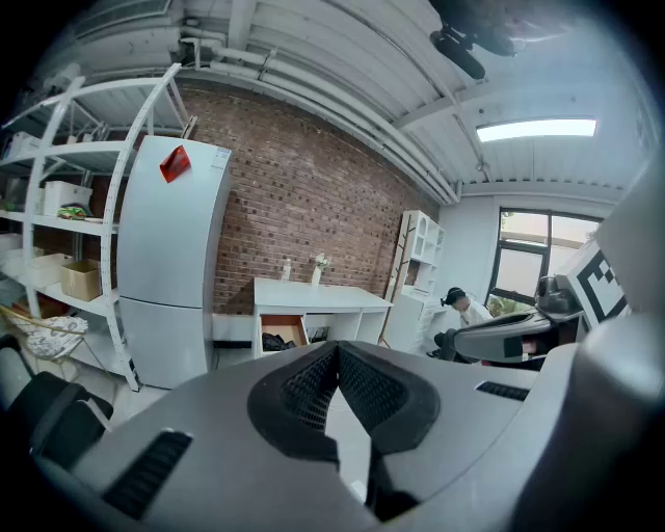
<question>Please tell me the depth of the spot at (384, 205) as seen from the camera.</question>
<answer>The spot at (384, 205) lies at roughly 6.6 feet from the camera.</answer>
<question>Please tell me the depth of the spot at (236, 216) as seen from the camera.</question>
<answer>The spot at (236, 216) lies at roughly 3.8 feet from the camera.</answer>
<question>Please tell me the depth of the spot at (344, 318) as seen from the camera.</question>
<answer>The spot at (344, 318) lies at roughly 4.8 feet from the camera.</answer>
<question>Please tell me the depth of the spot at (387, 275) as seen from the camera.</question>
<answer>The spot at (387, 275) lies at roughly 7.3 feet from the camera.</answer>
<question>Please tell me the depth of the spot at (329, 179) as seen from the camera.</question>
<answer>The spot at (329, 179) lies at roughly 5.0 feet from the camera.</answer>
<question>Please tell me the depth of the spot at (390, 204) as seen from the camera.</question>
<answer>The spot at (390, 204) lies at roughly 6.7 feet from the camera.</answer>
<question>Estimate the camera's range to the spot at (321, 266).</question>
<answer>The distance from the camera to the spot at (321, 266) comes out to 4.8 feet.</answer>
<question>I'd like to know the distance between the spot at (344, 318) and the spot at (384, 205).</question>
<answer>The actual distance between the spot at (344, 318) and the spot at (384, 205) is close to 5.0 feet.</answer>
